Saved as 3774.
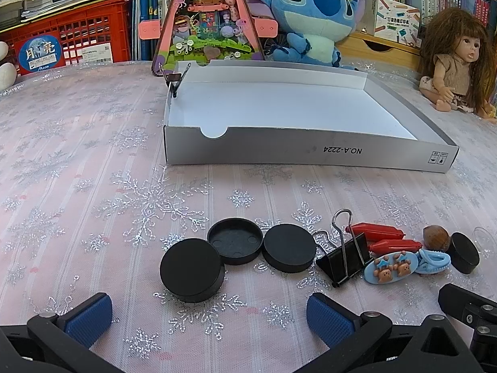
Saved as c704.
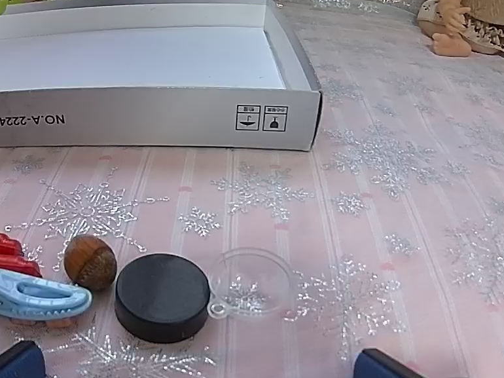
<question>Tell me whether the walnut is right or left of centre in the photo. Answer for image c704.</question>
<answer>left</answer>
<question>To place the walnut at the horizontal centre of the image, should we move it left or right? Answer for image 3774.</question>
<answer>left</answer>
